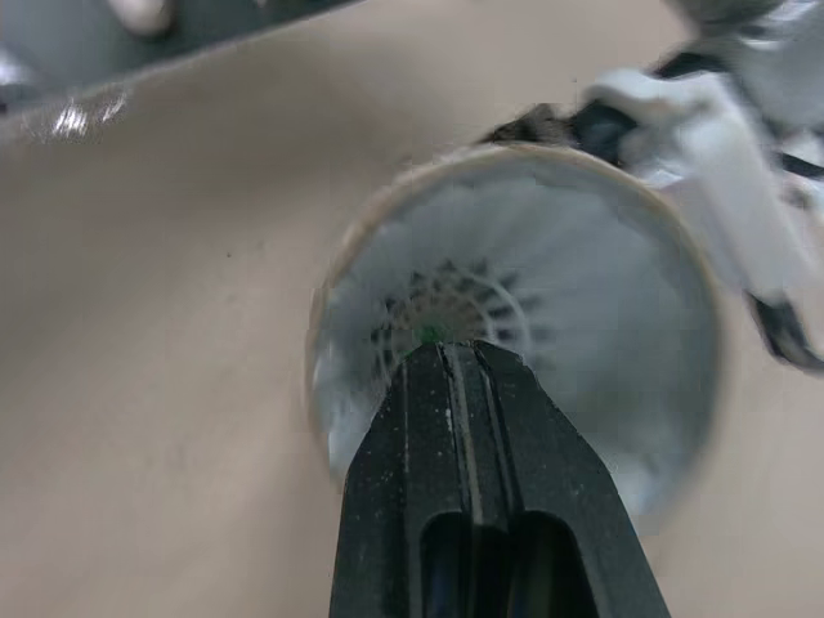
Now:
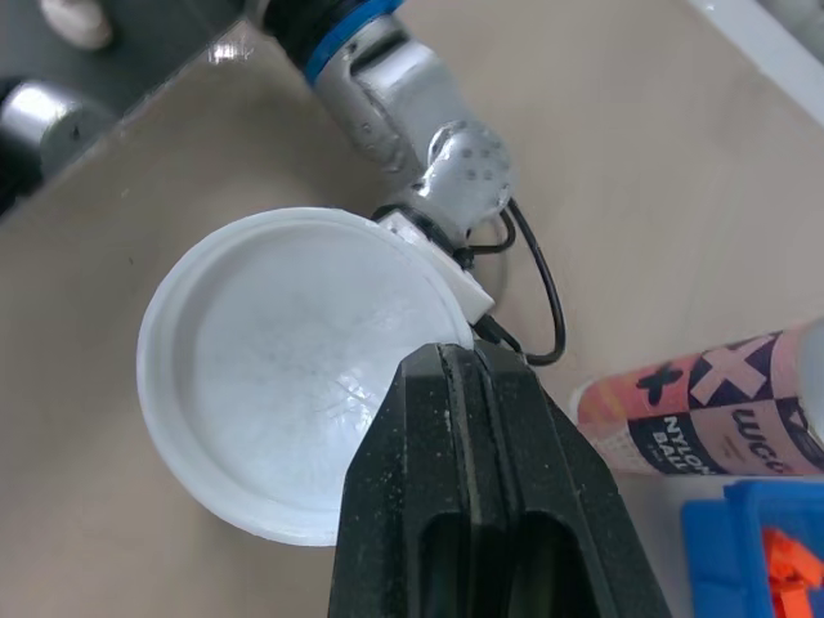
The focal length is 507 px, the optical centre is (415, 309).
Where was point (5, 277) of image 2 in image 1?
out of view
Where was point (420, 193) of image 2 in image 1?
moved
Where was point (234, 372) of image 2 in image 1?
moved
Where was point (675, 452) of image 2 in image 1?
out of view
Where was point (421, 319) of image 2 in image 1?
moved
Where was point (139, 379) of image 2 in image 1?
moved
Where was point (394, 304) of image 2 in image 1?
moved
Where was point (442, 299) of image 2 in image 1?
moved
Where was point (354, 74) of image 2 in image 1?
moved
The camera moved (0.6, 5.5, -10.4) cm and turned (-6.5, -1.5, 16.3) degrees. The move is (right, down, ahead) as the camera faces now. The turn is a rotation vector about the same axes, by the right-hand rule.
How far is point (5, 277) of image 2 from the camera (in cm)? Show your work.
In image 1: out of view, so can't triangulate
Depth by eye ≈ 23.5 cm
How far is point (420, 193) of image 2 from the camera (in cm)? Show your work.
In image 1: it moved, so can't triangulate
Depth by eye ≈ 24.6 cm
